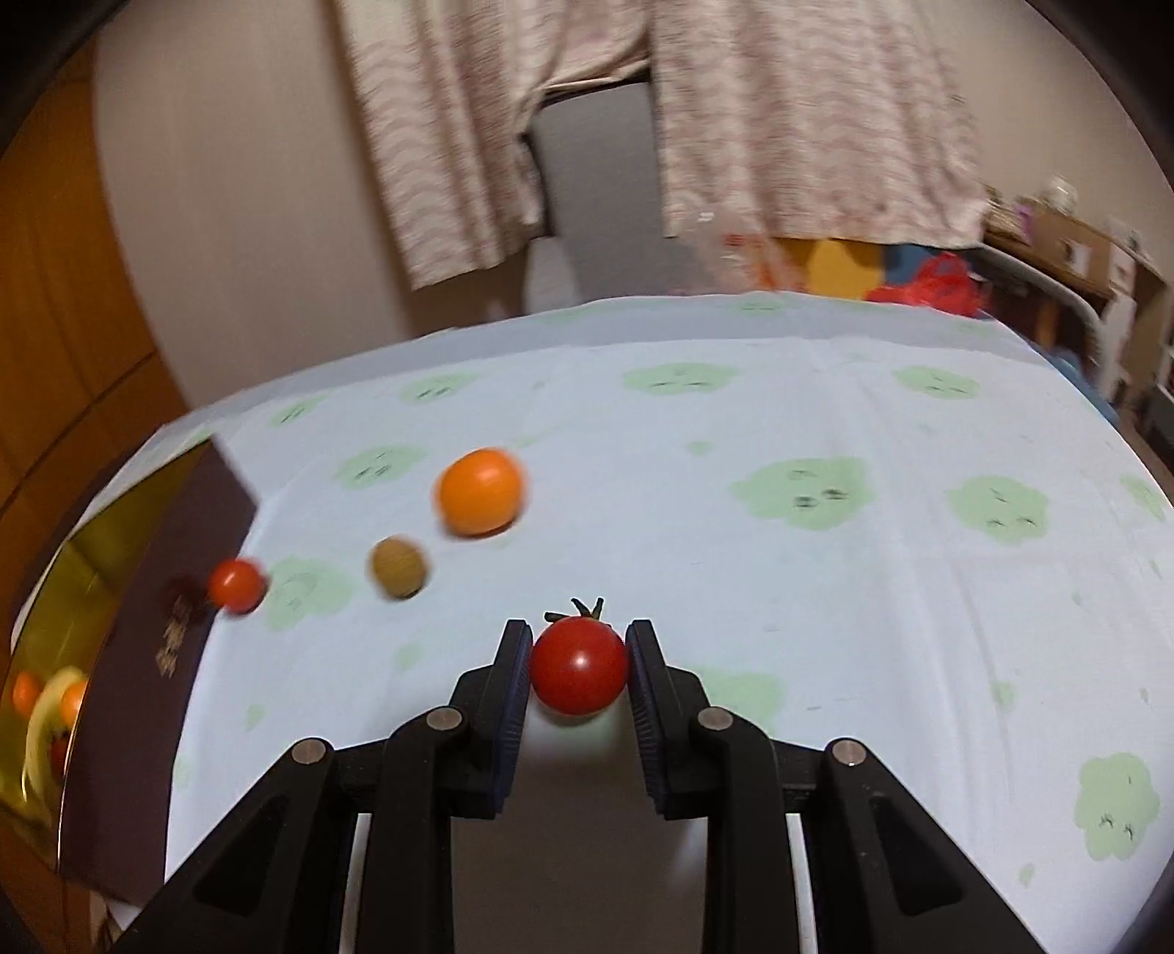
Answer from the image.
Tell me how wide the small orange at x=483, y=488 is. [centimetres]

Something like 4.0 centimetres.

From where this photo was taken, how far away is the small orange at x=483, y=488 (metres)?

Its depth is about 0.182 metres.

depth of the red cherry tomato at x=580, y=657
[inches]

Looks like 4.2 inches.

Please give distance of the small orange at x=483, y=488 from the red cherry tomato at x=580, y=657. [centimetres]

Looks like 9.6 centimetres.

